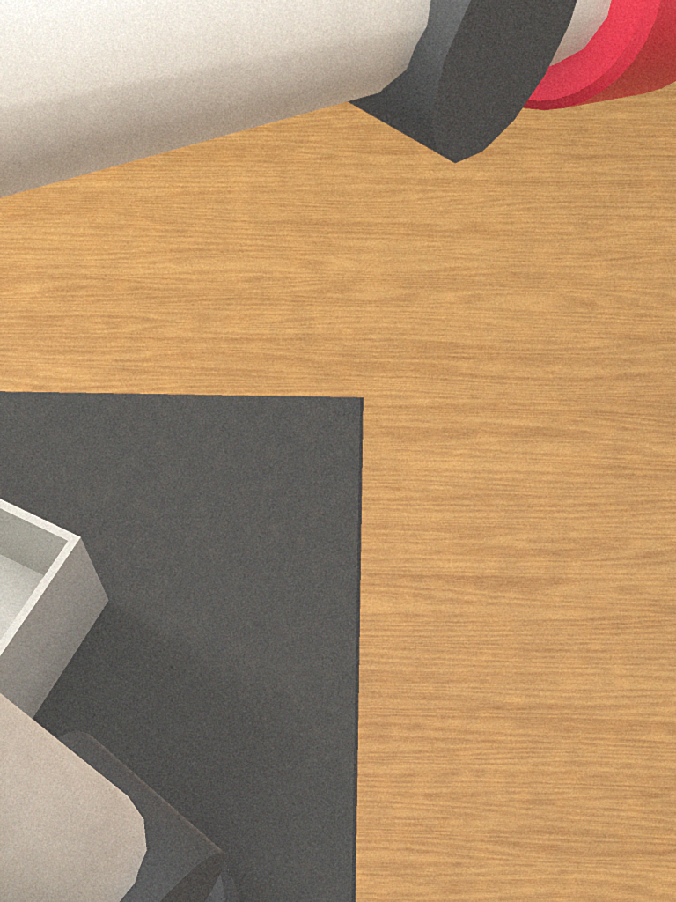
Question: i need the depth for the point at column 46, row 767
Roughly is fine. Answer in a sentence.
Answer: It's about 0.3 m away.

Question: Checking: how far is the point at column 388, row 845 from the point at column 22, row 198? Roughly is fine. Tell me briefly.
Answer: Just about 1.2 m.

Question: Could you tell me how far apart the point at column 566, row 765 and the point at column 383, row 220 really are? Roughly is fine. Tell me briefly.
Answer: Looks like 0.9 m.

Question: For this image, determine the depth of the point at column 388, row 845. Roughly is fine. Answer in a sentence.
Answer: The depth is 1.5 m.

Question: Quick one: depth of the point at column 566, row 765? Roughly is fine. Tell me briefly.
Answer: Somewhere near 1.5 m.

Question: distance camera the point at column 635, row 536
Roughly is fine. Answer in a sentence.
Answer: The depth is 1.7 m.

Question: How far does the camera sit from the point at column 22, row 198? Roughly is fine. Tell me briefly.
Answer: Estimated at 2.0 m.

